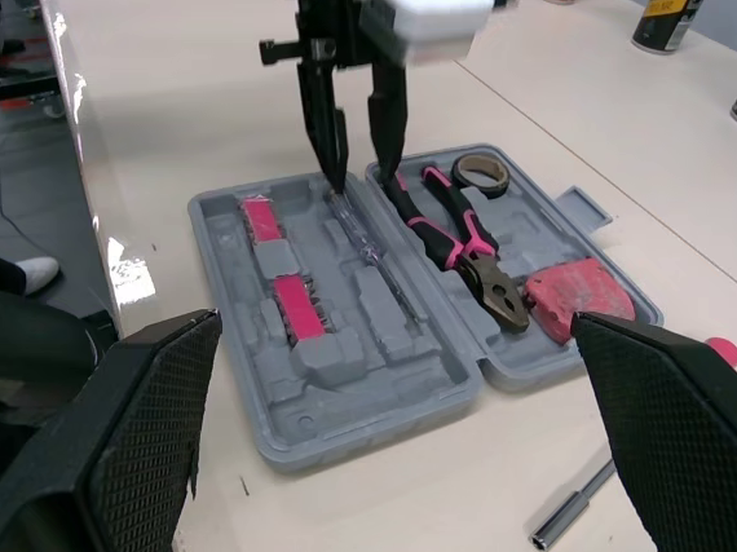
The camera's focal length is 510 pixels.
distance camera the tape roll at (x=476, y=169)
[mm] 401
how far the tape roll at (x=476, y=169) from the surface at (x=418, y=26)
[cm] 22.4
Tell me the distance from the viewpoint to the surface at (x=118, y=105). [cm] 44.3
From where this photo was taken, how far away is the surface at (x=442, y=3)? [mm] 188
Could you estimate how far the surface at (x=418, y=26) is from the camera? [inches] 7.4
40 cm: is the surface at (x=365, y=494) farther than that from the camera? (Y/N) N
